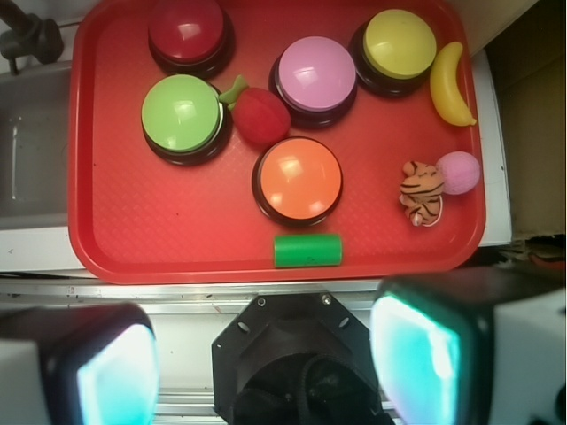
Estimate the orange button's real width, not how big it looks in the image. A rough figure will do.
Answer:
Looks like 73 mm.
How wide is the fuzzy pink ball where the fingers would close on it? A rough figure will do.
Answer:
About 36 mm, judging by the image.
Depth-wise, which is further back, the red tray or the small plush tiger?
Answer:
The red tray is more distant.
